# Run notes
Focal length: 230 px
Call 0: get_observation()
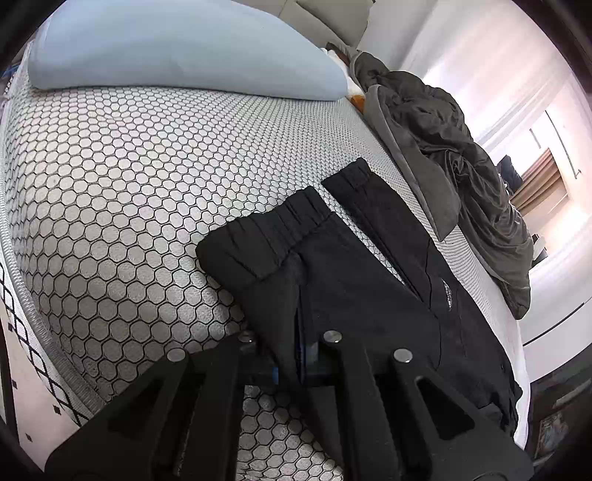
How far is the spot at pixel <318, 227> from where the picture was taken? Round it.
About 18 cm.

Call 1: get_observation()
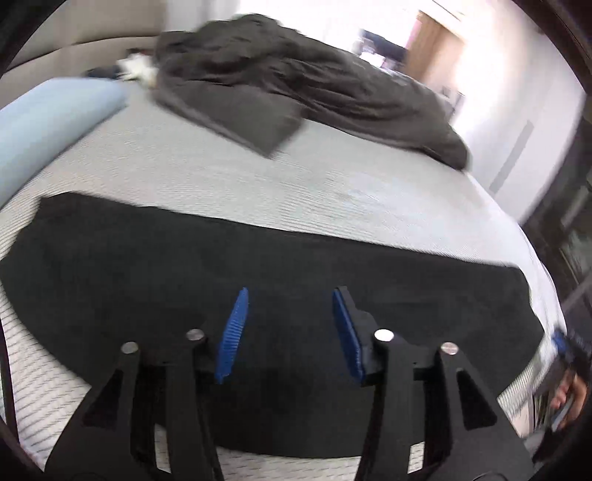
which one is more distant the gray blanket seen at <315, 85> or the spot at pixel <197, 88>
The gray blanket seen at <315, 85>.

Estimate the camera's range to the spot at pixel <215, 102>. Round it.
About 50 cm.

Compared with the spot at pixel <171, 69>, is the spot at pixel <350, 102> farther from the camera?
Yes.

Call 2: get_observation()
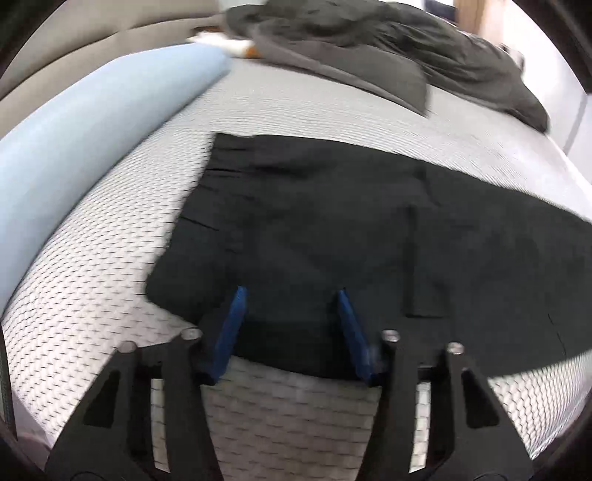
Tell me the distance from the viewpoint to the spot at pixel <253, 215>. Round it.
About 14 cm.

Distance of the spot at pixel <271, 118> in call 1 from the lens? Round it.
About 52 cm.

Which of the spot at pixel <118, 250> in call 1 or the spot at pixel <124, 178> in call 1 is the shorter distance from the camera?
The spot at pixel <118, 250> in call 1.

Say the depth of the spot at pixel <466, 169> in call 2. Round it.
About 21 cm.

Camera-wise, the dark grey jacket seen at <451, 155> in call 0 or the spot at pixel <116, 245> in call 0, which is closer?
The spot at pixel <116, 245> in call 0.

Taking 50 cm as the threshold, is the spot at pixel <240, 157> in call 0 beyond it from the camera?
No.

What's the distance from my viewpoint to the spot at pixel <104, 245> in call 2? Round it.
About 14 cm.

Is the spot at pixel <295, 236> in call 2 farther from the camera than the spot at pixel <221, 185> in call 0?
No.

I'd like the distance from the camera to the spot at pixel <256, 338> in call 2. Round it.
About 10 cm.

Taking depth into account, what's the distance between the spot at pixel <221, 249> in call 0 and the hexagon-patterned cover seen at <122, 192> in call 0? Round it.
About 7 cm.

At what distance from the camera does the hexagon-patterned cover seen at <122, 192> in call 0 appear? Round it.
About 11 cm.

